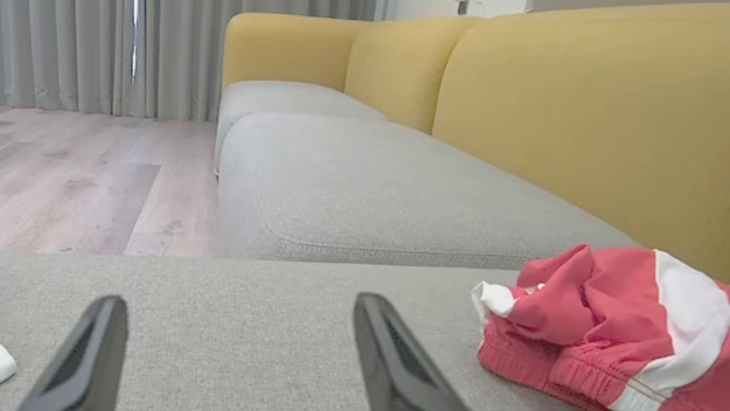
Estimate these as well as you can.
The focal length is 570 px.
Need depth of the surface at column 429, row 160 from the camera. (Unit: m)
I'd estimate 1.149 m.
Need depth of the surface at column 40, row 41 from the camera. (Unit: m)
I'd estimate 3.329 m.
Need depth of the surface at column 312, row 20 from the camera. (Unit: m)
I'd estimate 2.926 m.
Need depth of the surface at column 613, row 124 from the camera. (Unit: m)
I'd estimate 1.062 m.
Need depth of the surface at column 716, row 171 from the camera. (Unit: m)
I'd estimate 0.860 m.
Need depth of the surface at column 289, row 159 from the camera. (Unit: m)
I'd estimate 1.042 m.
The surface at column 530, row 97 — depth in m?
I'd say 1.325 m.
